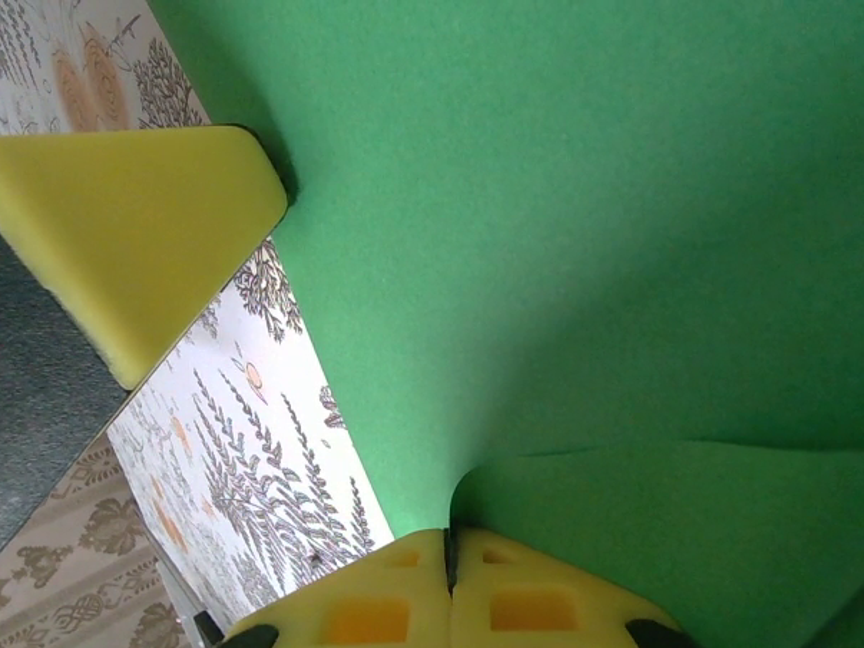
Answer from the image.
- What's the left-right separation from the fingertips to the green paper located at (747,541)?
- Right 2.8 centimetres.
